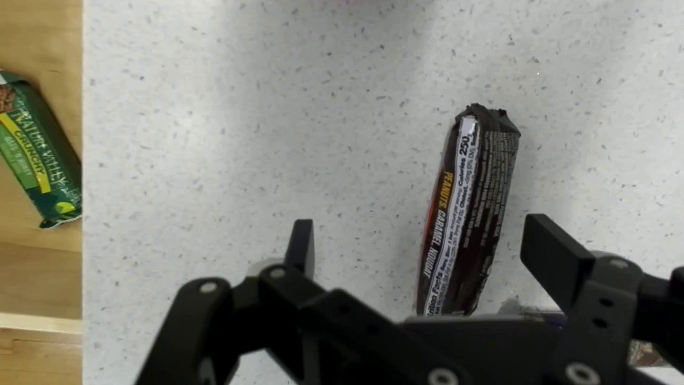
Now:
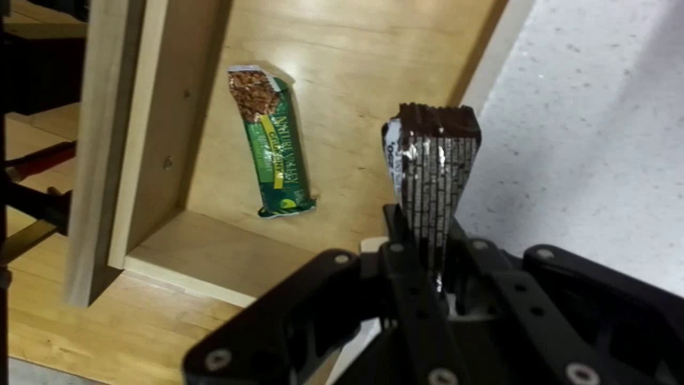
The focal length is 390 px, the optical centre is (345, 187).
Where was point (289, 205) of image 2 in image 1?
[67, 208]
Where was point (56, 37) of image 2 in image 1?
out of view
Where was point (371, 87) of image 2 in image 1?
hidden
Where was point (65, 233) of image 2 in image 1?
out of view
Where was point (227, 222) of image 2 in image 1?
[19, 243]
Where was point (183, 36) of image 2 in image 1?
out of view
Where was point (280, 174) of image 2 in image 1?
[43, 176]
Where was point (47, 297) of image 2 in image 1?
out of view
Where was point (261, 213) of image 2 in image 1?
[43, 224]
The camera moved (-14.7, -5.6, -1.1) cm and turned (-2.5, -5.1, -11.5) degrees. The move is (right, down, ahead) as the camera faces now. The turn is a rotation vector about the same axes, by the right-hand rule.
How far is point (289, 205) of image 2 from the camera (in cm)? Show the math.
In image 1: (67, 208)
Lens distortion: small
Corrected for the turn = (67, 208) rotated by (2.5, 5.1, 11.5) degrees = (119, 141)
Parallax in x = 119 - 289 = -170 px
Pixels from centre = 119 - 345 = -226 px
Depth = (focal length × move right - pixels from centre × move ahead) / parallax = (390 × (-14.7) - (-226) × (-1.1)) / (-170) = (-5733 - 248.6) / (-170) = -5981.6 / (-170) = 35.2 cm
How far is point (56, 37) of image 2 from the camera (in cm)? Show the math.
In image 1: out of view, so can't triangulate
Depth ≈ 42.0 cm
